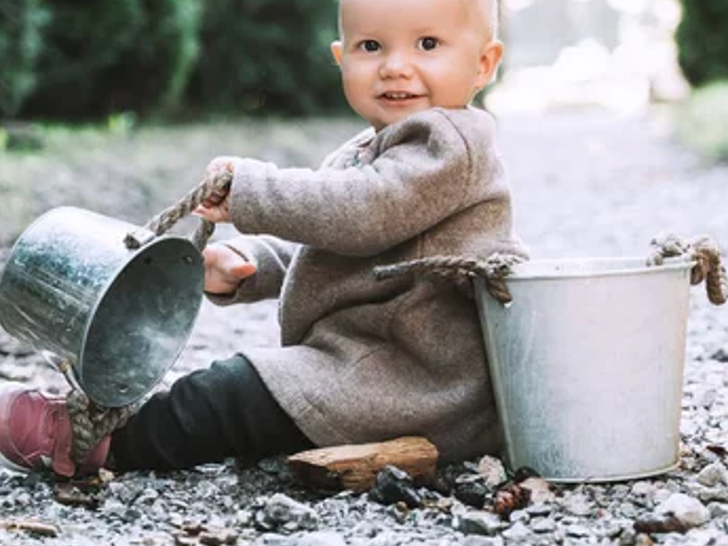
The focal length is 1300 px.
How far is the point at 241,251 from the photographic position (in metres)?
2.62

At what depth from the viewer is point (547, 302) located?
224 centimetres

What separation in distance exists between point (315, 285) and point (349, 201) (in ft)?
0.91

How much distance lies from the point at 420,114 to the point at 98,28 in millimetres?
8351

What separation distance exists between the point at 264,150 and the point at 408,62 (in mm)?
7049

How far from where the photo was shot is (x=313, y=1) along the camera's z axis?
13.4 m

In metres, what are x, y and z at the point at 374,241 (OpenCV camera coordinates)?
(0.02, -0.06, 2.31)

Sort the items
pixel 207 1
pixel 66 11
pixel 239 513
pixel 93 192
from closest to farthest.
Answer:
pixel 239 513, pixel 93 192, pixel 66 11, pixel 207 1

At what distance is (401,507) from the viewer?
2.21 metres

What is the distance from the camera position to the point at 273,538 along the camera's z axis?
2074 millimetres

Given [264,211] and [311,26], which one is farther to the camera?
[311,26]

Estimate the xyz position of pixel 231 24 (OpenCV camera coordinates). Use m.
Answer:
(-1.36, -2.55, 13.21)

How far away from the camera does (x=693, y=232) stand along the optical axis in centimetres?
569

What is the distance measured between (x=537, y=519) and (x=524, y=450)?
23 centimetres

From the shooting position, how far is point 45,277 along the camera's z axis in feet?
7.51

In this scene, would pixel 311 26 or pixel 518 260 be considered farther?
pixel 311 26

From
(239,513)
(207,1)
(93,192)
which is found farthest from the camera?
(207,1)

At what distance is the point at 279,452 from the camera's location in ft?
8.22

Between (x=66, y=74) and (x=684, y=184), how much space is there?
199 inches

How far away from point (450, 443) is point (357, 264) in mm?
381

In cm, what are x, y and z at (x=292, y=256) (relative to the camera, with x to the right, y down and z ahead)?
(-15, -3, 265)

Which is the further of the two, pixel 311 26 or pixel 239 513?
pixel 311 26

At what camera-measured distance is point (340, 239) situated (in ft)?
7.47
